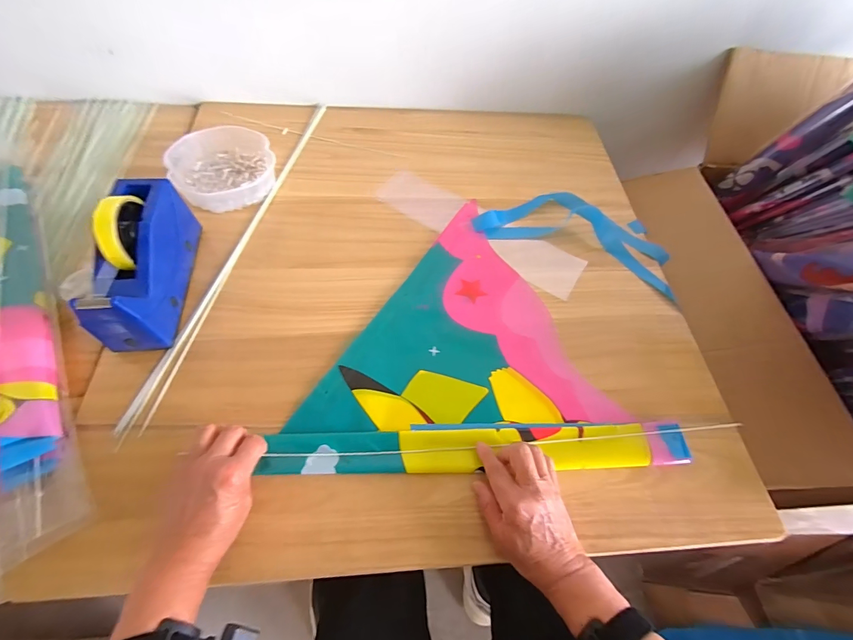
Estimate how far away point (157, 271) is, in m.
0.424
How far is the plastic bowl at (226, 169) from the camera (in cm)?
59.9
